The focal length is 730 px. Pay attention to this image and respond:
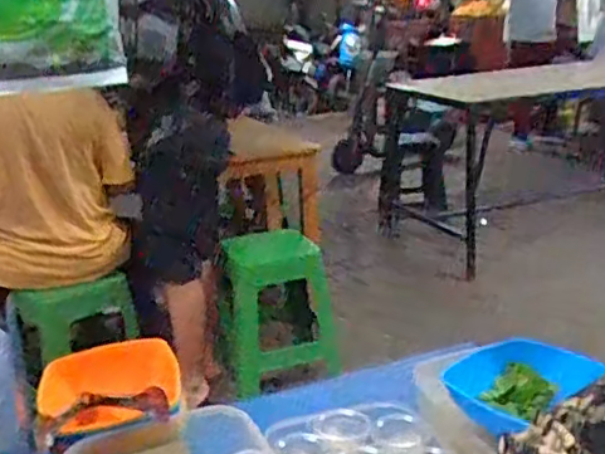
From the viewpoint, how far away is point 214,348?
2.375 meters

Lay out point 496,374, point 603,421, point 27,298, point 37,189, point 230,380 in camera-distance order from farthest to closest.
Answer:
point 230,380
point 27,298
point 37,189
point 496,374
point 603,421

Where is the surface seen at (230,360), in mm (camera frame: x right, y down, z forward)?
(-246, 456, 2498)

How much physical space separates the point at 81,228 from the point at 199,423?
1.283 meters

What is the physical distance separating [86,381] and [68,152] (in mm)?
1092

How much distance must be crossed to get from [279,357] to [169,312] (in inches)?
20.91

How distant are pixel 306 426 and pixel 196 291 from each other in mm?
1417

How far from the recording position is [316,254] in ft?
7.710

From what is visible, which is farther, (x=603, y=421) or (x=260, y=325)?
(x=260, y=325)

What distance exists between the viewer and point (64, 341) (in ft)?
7.303

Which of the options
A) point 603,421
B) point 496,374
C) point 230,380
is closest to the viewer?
point 603,421

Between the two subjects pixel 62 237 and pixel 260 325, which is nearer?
pixel 62 237

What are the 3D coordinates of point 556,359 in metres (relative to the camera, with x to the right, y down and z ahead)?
(0.277, 0.144, 0.814)

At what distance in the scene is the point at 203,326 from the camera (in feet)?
7.637

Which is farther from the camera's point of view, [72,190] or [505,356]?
[72,190]

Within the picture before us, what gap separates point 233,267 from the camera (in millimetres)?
2224

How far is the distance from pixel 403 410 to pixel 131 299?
56.71 inches

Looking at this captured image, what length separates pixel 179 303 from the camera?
88.39 inches

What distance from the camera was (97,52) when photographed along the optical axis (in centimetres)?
33.7

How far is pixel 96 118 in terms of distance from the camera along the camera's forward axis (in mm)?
1994

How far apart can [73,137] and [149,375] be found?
114.7 cm

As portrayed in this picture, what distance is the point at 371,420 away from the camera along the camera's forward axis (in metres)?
0.884

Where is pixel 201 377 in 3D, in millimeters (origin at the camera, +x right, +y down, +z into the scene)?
(-331, 496, 2395)
